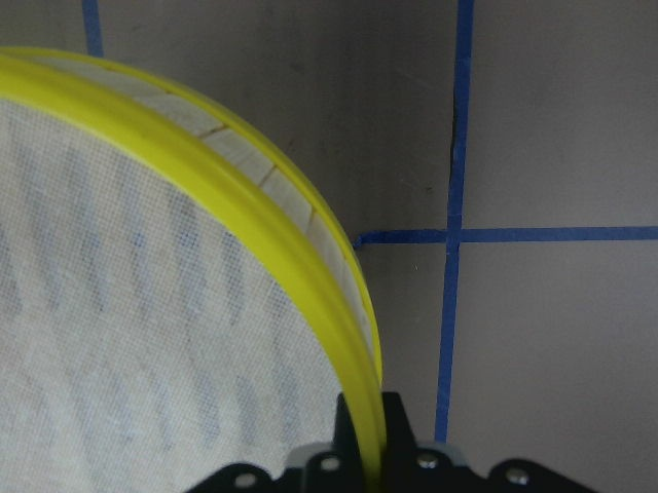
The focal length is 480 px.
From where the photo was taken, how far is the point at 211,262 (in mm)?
139

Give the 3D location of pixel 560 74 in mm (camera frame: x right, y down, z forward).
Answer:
(146, -109, 306)

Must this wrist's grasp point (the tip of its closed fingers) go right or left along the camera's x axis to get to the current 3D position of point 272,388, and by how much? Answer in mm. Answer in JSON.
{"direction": "left", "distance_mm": 31}

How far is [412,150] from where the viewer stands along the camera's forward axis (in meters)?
0.319

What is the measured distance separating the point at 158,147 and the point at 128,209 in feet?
0.161

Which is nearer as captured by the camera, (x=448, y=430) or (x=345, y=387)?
(x=345, y=387)

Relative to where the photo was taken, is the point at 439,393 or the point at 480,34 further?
the point at 439,393

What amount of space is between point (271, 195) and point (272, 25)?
232 mm

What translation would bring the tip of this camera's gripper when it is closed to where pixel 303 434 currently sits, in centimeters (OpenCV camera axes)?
(-2.1, 0.5, 0.0)

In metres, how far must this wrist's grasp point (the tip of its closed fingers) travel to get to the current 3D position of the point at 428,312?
0.201

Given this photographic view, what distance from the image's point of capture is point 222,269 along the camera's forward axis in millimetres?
140

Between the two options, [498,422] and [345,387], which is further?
[498,422]

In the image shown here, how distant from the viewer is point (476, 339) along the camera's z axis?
0.357 meters

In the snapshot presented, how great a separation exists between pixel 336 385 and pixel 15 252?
10.3 cm

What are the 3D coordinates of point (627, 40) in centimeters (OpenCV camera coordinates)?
(18.6, -12.9, 30.1)

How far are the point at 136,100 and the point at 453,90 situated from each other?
0.828ft

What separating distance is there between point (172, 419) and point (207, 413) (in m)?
0.012

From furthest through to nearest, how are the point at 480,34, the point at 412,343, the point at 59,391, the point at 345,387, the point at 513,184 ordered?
the point at 412,343
the point at 513,184
the point at 480,34
the point at 59,391
the point at 345,387

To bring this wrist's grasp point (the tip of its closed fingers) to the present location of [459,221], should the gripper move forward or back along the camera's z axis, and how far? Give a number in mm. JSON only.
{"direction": "forward", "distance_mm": 173}

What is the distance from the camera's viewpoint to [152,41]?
30.1 centimetres

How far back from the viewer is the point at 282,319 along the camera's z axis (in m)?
0.144

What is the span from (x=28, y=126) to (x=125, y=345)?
0.228 ft

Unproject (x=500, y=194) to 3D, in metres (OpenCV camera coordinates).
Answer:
(0.114, -0.034, 0.327)

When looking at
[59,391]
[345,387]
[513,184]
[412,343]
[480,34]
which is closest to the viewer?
[345,387]

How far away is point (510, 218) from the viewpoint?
1.089 ft

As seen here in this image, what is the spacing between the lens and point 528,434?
380 mm

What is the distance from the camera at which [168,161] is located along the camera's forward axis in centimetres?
9.1
